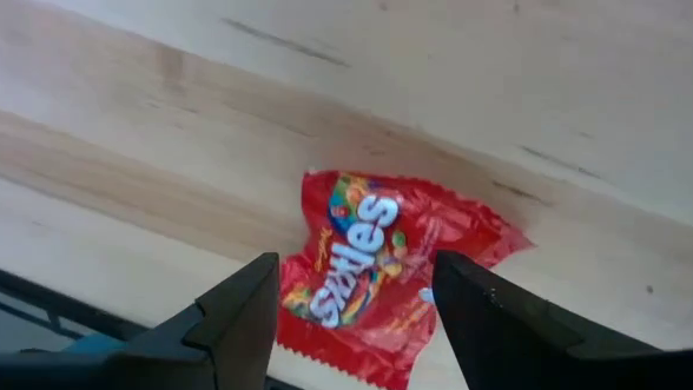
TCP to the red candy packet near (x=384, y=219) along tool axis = 0.9 centimetres.
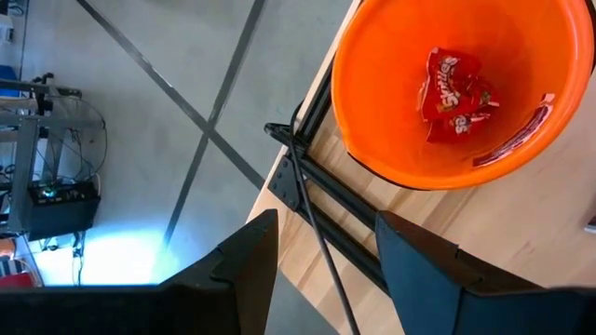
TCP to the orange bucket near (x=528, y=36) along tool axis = 14.5 centimetres.
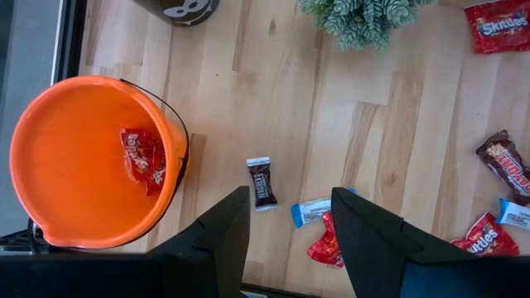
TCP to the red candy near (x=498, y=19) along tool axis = 28.5 centimetres.
